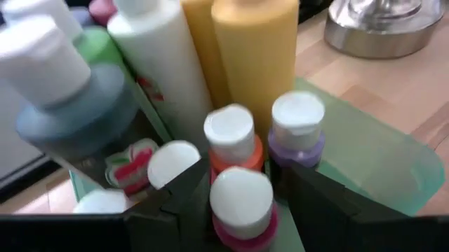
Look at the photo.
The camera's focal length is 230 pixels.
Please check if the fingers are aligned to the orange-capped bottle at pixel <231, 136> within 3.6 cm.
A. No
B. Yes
B. Yes

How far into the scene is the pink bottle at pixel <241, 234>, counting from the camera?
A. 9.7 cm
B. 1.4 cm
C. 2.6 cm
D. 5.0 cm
A. 9.7 cm

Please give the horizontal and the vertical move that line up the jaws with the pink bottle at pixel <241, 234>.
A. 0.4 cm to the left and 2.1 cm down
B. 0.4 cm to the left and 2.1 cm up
A. 0.4 cm to the left and 2.1 cm down

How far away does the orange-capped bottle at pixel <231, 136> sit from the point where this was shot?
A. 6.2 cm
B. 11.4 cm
B. 11.4 cm

